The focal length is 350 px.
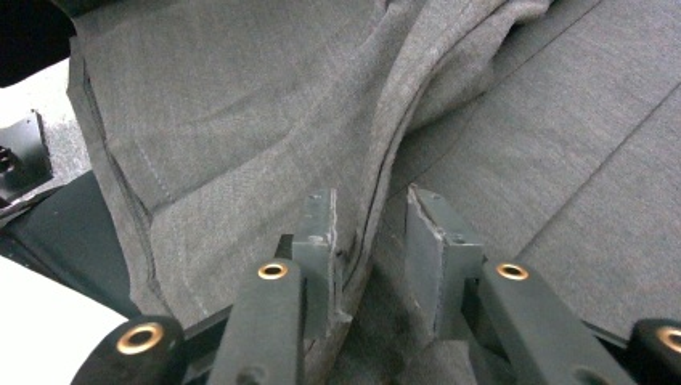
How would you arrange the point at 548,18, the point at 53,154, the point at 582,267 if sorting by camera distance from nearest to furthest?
the point at 582,267, the point at 548,18, the point at 53,154

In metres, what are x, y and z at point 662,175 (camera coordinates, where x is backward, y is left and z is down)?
(-0.129, -0.120, -0.006)

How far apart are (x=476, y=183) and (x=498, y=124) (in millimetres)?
33

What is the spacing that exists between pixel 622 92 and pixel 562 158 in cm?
4.1

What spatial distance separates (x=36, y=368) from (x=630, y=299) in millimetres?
291

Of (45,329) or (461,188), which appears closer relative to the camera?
(461,188)

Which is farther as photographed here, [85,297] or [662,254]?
[85,297]

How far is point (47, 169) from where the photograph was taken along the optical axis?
3.630 feet

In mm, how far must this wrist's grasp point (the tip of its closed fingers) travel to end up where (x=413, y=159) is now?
46

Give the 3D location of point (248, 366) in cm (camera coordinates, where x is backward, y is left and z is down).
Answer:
(-4.9, 1.3, 2.4)

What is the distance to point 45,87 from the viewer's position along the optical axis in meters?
1.297

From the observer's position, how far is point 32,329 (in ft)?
0.692

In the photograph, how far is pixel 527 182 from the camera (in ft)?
0.461

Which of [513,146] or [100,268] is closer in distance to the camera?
[513,146]

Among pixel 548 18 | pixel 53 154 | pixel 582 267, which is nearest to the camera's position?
pixel 582 267

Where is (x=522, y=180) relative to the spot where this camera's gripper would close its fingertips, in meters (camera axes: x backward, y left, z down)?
(-0.029, -0.066, -0.011)

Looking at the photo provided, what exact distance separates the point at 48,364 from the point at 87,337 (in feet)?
0.073

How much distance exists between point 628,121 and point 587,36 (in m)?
0.049

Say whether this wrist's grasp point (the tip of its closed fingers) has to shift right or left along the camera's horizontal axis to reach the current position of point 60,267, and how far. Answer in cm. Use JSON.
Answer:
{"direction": "left", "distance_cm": 19.4}

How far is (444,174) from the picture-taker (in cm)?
14.4

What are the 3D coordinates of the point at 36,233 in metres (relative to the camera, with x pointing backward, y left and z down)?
(-0.243, 0.213, 0.029)

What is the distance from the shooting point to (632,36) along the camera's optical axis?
15.7 cm

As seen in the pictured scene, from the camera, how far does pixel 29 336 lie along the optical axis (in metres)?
0.209

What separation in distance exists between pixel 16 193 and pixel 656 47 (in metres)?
1.481

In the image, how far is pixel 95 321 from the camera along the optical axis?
212mm

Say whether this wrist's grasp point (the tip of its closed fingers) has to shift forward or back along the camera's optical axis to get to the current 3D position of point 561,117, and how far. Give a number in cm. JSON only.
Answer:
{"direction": "forward", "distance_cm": 3.5}

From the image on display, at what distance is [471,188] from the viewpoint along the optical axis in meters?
0.137
